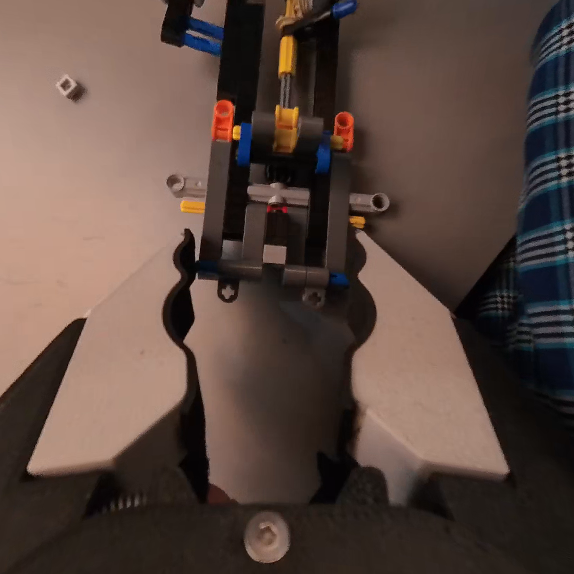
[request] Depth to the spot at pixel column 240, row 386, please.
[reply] 6.2 inches.
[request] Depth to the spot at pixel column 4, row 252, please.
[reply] 6.9 inches.
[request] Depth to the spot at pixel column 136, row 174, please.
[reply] 6.7 inches.
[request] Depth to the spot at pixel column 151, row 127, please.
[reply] 6.7 inches.
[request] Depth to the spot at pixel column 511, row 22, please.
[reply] 6.1 inches.
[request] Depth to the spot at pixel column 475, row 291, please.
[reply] 6.3 inches.
